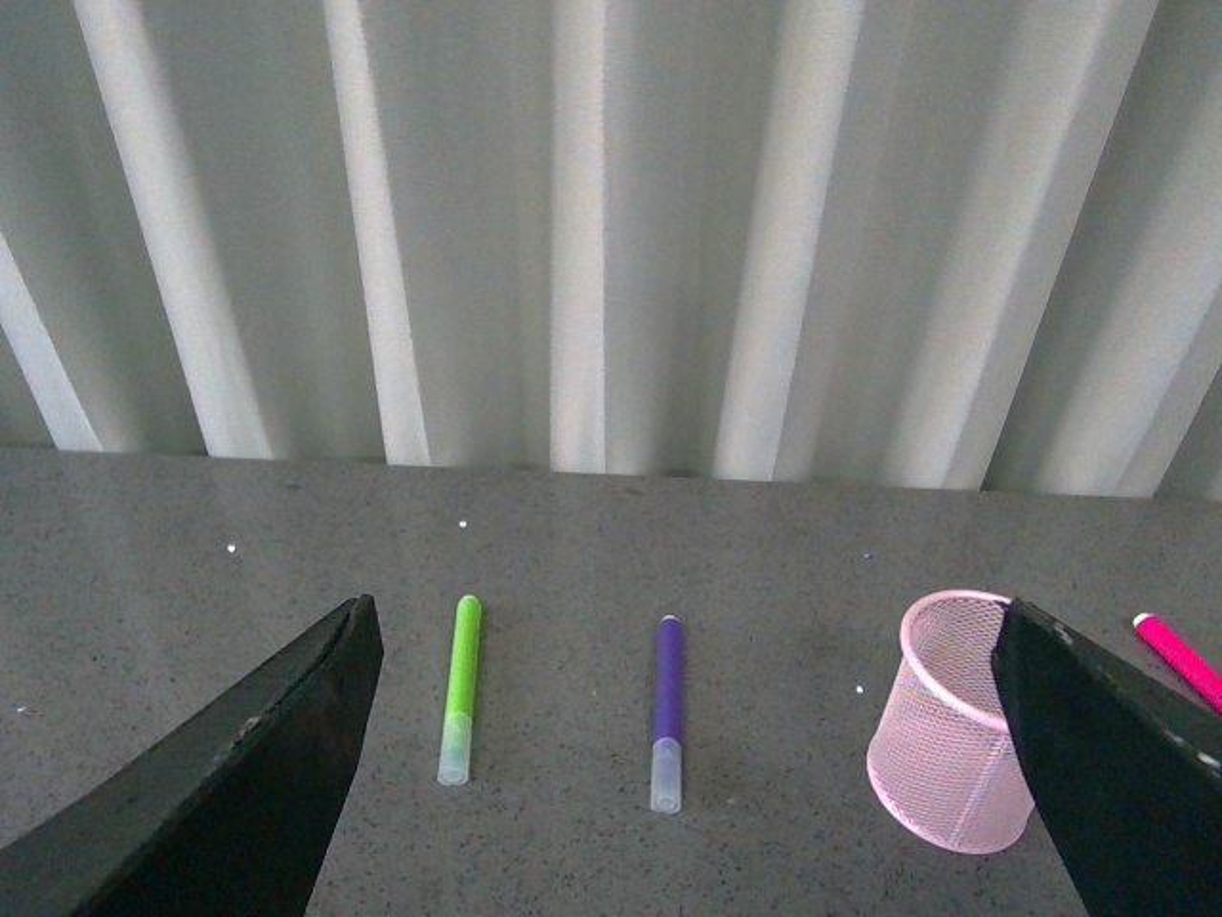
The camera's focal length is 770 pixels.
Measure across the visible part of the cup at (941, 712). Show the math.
Physical span: about 12.8 cm
Endpoints: (929, 594), (956, 852)
Span in the image = sqrt((956 - 929)^2 + (852 - 594)^2) = 259 px
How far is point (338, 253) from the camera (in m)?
0.600
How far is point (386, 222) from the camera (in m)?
0.538
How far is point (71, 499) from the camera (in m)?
0.601
